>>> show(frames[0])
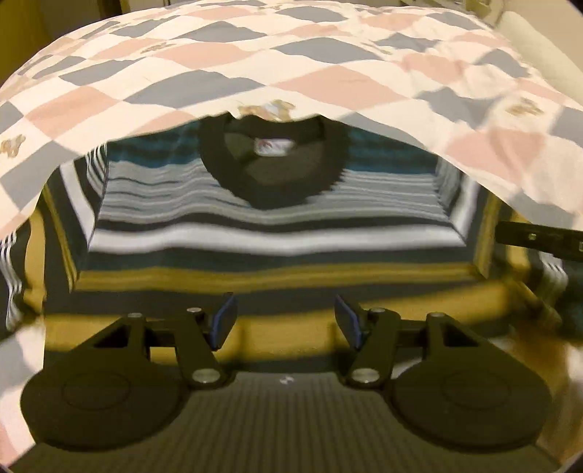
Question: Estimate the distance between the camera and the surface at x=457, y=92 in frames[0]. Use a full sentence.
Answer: The camera sees the surface at x=457, y=92 in frames[0] at a depth of 39.0 cm.

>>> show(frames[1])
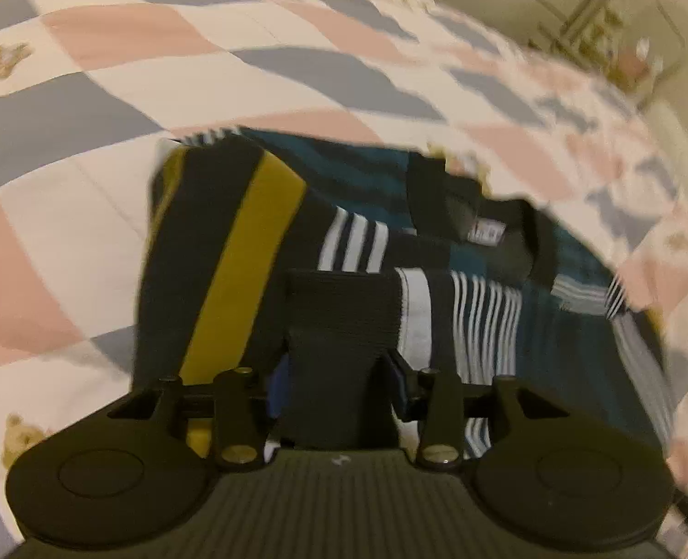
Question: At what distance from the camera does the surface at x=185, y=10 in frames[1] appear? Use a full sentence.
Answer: The range from the camera to the surface at x=185, y=10 in frames[1] is 25.8 cm.

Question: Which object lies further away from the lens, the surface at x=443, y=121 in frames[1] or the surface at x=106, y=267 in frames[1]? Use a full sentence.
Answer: Of the surface at x=443, y=121 in frames[1] and the surface at x=106, y=267 in frames[1], the more remote from the camera is the surface at x=443, y=121 in frames[1].

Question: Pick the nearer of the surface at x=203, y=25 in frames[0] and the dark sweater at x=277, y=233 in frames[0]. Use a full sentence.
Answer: Measured from the camera, the closer of the surface at x=203, y=25 in frames[0] and the dark sweater at x=277, y=233 in frames[0] is the dark sweater at x=277, y=233 in frames[0].

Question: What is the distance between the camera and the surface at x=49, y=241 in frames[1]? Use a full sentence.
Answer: Seen from the camera, the surface at x=49, y=241 in frames[1] lies at a depth of 13.8 cm.

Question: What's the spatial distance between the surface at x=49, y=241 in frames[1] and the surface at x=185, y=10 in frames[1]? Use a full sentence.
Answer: The Euclidean distance from the surface at x=49, y=241 in frames[1] to the surface at x=185, y=10 in frames[1] measures 29.7 cm.

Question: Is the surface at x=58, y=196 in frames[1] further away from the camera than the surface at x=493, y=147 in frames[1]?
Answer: no

